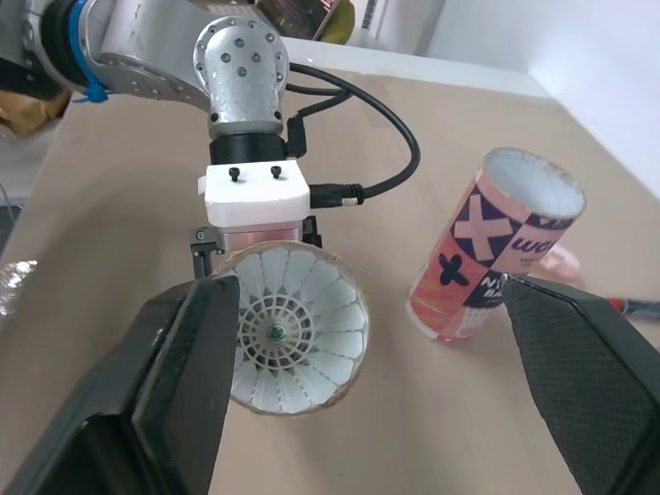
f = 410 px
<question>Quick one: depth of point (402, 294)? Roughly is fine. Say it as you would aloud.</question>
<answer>Thirty-five centimetres.</answer>
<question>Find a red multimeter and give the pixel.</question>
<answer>No red multimeter in view.</answer>
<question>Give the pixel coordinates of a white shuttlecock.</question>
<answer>(284, 332)</answer>
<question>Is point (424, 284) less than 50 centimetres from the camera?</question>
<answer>Yes.</answer>
